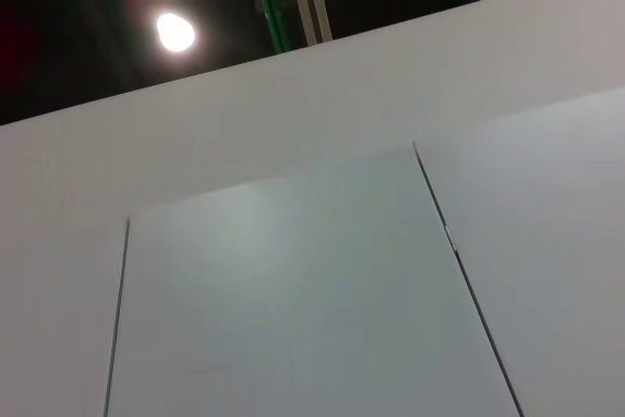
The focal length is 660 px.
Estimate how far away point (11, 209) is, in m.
0.987
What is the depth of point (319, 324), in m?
0.716
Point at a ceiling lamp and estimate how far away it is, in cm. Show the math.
Pixel: (176, 33)
Endpoints: (160, 39), (190, 24)
Span in the image = √((190 - 160)² + (39 - 24)²) = 34 px
Actual span ≈ 14.9 cm
Distance from the camera = focal length · actual span / span in the image = 660 · 14.9 / 34 = 289.2 cm
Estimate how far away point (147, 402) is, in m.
0.685
